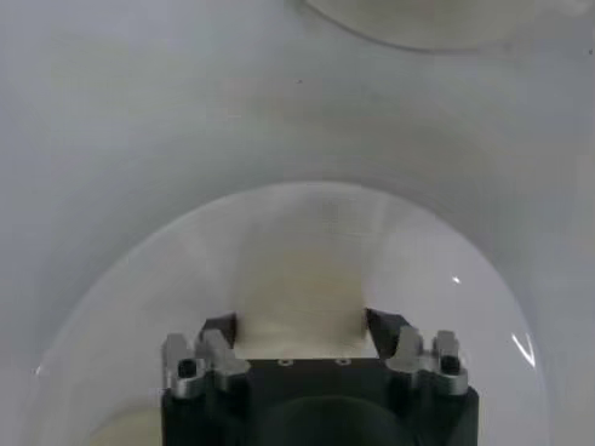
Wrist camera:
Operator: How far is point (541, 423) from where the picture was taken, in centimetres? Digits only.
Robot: 26.0
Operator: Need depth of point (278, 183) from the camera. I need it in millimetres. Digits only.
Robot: 245
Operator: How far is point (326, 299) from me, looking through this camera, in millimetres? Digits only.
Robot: 238
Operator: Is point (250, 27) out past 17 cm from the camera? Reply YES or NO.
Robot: YES
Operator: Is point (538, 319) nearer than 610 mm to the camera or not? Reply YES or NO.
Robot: YES
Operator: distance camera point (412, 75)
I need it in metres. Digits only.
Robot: 0.268
